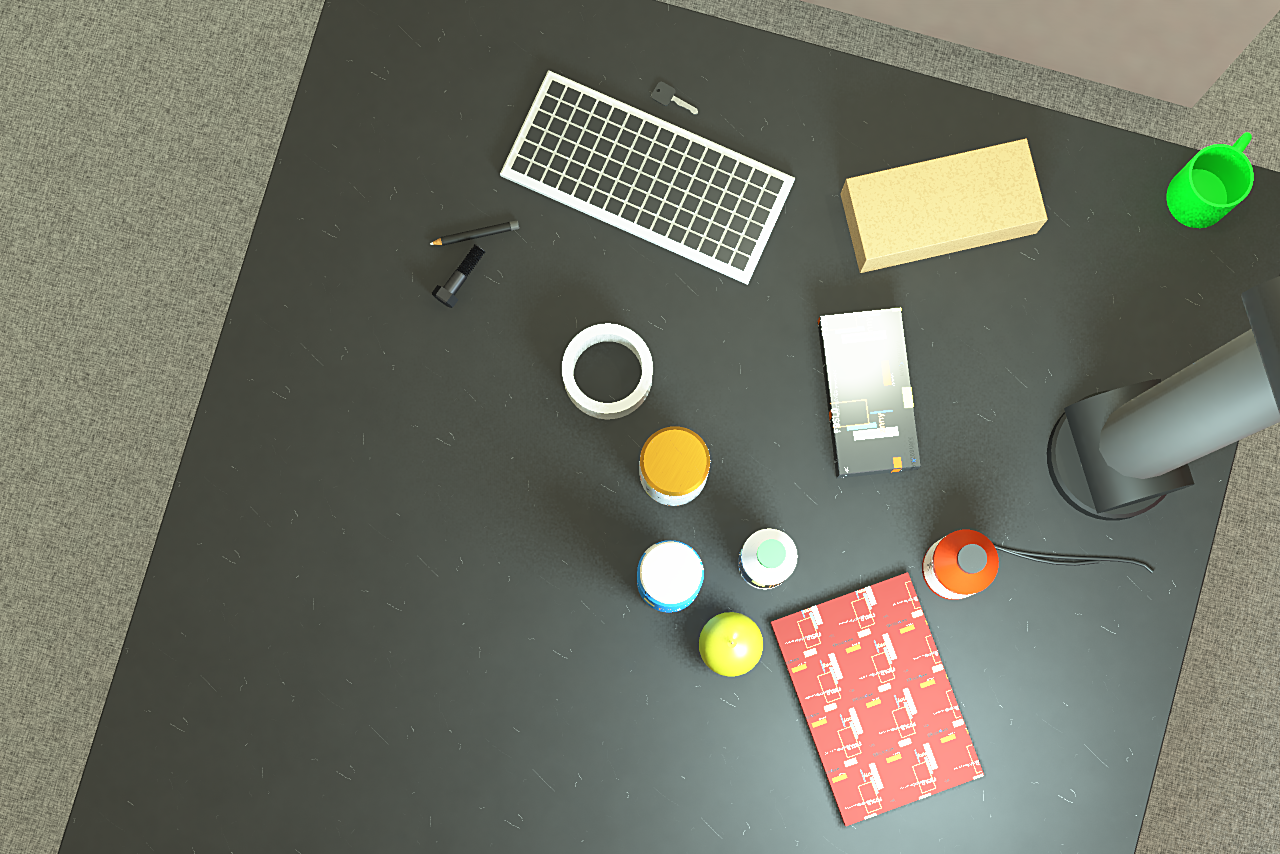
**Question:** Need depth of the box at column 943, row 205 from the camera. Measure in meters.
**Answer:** 2.46 m

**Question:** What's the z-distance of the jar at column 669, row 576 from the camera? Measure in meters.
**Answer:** 2.34 m

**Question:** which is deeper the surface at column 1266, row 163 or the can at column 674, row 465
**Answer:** the surface at column 1266, row 163

